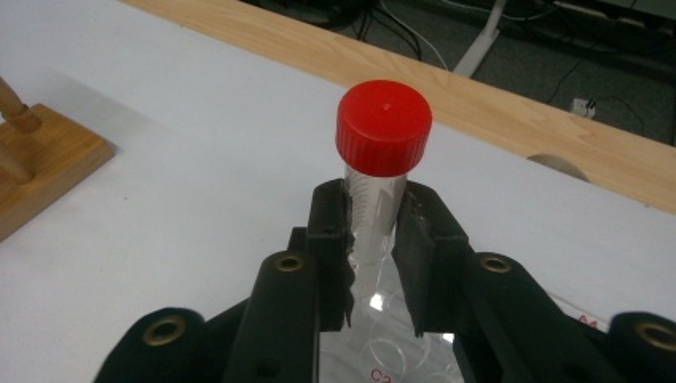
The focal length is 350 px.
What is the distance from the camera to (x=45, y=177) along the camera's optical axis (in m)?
0.20

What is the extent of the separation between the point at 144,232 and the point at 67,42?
0.23 meters

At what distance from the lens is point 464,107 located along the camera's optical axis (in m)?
0.30

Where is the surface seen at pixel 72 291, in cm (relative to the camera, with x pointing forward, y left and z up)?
(17.8, 13.7, -5.2)

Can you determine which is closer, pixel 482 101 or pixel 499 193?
pixel 499 193

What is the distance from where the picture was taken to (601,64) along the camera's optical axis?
1380 millimetres

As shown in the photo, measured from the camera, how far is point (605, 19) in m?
1.56

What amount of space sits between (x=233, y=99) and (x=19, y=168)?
136 millimetres

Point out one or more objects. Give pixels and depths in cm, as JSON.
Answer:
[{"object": "wooden rack", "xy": [40, 160], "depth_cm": 20.8}]

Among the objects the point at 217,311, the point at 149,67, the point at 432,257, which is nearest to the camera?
the point at 432,257

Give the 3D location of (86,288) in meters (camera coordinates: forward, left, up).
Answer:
(0.179, 0.131, -0.051)

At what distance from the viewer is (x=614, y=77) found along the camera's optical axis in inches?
52.26

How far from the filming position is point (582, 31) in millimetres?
1503

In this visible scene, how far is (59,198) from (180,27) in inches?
7.81

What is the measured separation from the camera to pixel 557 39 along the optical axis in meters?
1.47

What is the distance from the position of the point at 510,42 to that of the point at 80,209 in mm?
1663

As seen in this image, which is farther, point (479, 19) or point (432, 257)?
point (479, 19)

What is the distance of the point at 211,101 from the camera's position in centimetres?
26.7
